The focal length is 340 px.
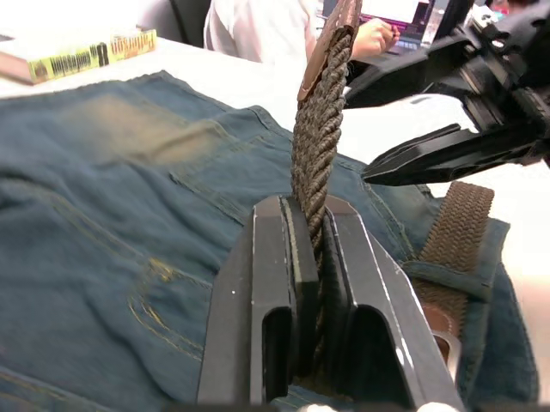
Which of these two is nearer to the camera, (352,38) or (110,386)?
(352,38)

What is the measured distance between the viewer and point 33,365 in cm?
15.7

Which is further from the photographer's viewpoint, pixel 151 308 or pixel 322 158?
pixel 151 308

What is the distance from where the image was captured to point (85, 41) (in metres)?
0.484

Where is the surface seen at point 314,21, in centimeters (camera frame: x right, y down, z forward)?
(9.5, -41.5, 76.3)

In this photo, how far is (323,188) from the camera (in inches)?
2.89

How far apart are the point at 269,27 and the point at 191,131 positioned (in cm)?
53.0

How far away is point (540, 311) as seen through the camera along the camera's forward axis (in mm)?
241

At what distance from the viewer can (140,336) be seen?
0.176 m

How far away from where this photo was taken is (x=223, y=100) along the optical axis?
48.4 centimetres

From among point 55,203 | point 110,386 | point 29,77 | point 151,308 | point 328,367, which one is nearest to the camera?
point 328,367

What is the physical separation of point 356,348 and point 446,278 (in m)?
0.183

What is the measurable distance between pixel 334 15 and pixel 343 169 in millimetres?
278

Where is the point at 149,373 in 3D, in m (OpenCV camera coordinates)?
(-0.060, 0.083, 0.163)

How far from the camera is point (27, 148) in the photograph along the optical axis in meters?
0.290

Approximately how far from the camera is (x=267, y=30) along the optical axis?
30.58 inches

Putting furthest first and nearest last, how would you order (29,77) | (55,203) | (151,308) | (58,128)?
(29,77) → (58,128) → (55,203) → (151,308)

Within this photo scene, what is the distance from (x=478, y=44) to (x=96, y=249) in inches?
10.08

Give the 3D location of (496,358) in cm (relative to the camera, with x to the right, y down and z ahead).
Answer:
(13.0, 9.0, 19.2)

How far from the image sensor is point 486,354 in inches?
7.58

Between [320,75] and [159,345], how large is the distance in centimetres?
15.4

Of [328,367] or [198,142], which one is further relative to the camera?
[198,142]

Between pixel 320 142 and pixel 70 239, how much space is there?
20.1 centimetres
